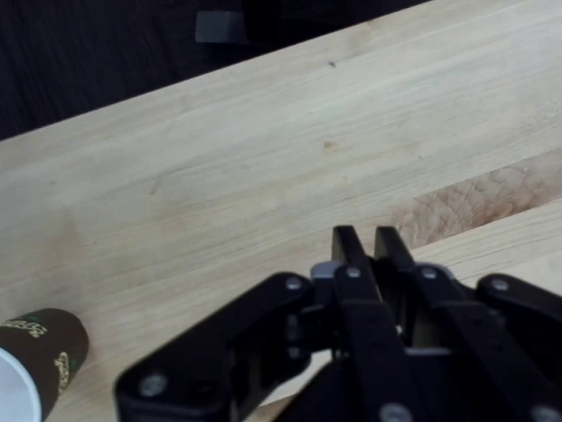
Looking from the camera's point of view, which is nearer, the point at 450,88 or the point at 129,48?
the point at 450,88

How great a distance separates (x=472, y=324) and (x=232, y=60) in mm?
1193

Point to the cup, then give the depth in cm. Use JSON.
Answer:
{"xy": [26, 358], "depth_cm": 26.4}

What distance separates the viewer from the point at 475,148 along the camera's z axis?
0.361m

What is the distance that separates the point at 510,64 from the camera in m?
0.358

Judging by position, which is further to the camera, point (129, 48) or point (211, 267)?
point (129, 48)

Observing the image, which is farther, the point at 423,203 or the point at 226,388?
the point at 423,203

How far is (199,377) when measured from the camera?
8.6cm

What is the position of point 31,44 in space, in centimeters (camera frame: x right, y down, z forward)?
(-67.9, -45.4, 118.5)

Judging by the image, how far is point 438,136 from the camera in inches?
14.15

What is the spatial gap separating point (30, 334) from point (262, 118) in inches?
9.03

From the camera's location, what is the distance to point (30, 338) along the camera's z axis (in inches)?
11.27

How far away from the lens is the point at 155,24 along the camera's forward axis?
1.184 meters

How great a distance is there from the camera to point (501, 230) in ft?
1.200

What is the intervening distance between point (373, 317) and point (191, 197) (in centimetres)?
27.8

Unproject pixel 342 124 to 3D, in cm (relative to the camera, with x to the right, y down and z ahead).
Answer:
(5.1, -7.2, 35.6)

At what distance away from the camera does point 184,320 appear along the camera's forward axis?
14.30 inches

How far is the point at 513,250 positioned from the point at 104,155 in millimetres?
353
